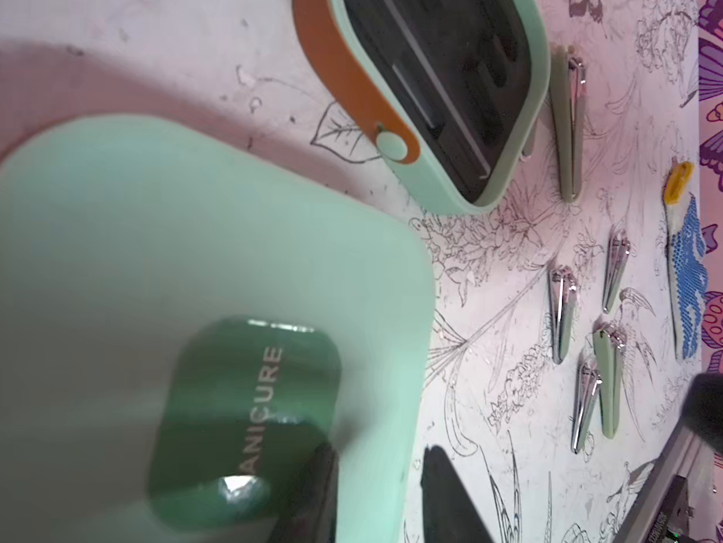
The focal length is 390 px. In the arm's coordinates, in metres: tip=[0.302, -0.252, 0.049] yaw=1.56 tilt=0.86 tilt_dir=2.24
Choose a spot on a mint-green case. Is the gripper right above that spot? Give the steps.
Mint-green case: at (137, 235)
Spot straight below the gripper: (358, 453)
Gap right in the picture: about -0.051 m
Gap up in the picture: about 0.052 m
Picture right, in the arm's axes = (cos(yaw), sin(yaw)) = (cos(1.56), sin(1.56)) = (0.011, 1.000)
Picture up, in the arm's axes = (-sin(yaw), cos(yaw)) = (-1.000, 0.011)
Move = gap right * picture right + gap up * picture up = -0.051 * (0.011, 1.000) + 0.052 * (-1.000, 0.011) = (-0.053, -0.050) m
New position = tip + move = (0.302, -0.252) + (-0.053, -0.050) = (0.249, -0.302) m
Length of the move = sqrt((-0.053)^2 + (-0.050)^2) = 0.073 m
Lined up (within 0.02 m)? 0.073 >= 0.02, so no
